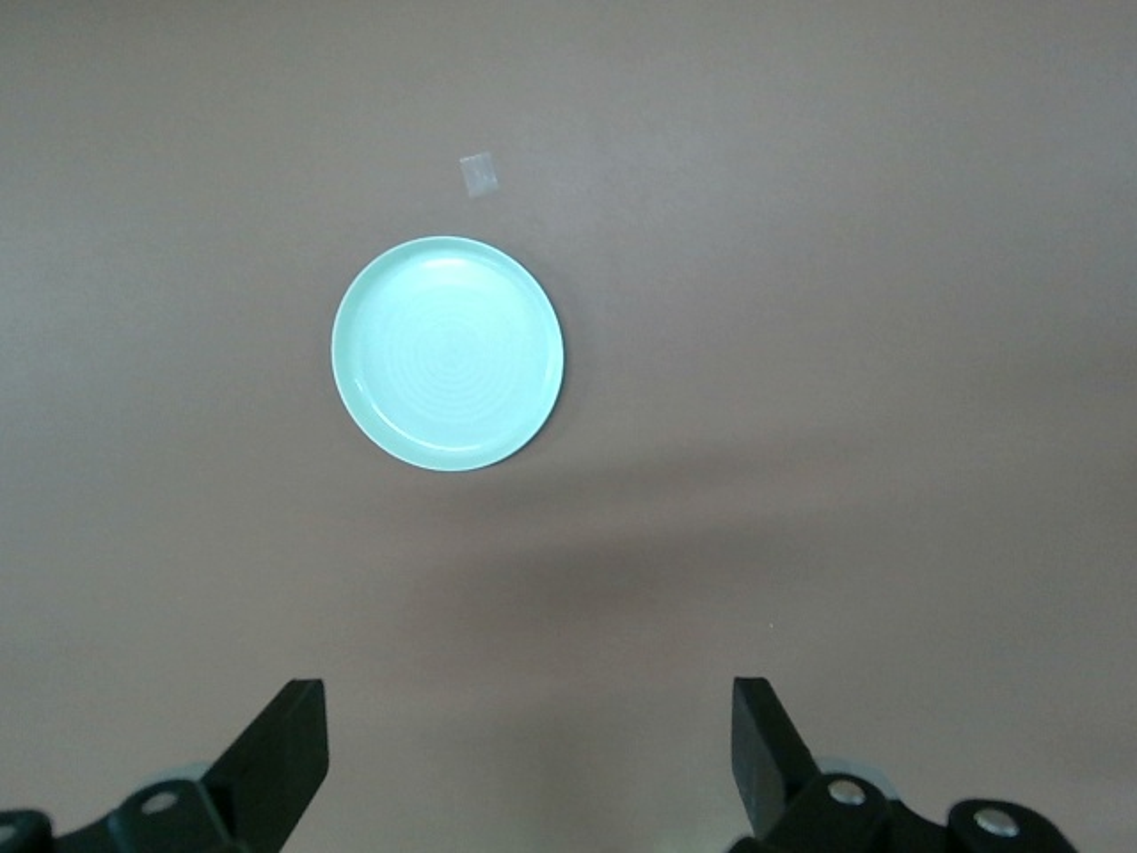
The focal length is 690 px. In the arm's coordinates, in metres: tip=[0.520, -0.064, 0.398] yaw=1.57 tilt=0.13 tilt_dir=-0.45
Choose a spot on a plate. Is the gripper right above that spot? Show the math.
Plate: pixel (448, 345)
Spot straight below the gripper: (589, 409)
Error right in the picture ≈ -0.113 m
Error up in the picture ≈ 0.054 m
Picture right, in the arm's axes = (cos(yaw), sin(yaw)) = (cos(1.57), sin(1.57)) = (0.001, 1.000)
Picture up, in the arm's axes = (-sin(yaw), cos(yaw)) = (-1.000, 0.001)
Move = error right × picture right + error up × picture up = -0.113 × (0.001, 1.000) + 0.054 × (-1.000, 0.001) = (-0.054, -0.113) m
Goal = tip + move = (0.520, -0.064) + (-0.054, -0.113) = (0.466, -0.177) m
Distance to move = √((-0.054)² + (-0.113)²) = 0.125 m
Lined up (within 0.02 m)? 0.125 ≥ 0.02, so no
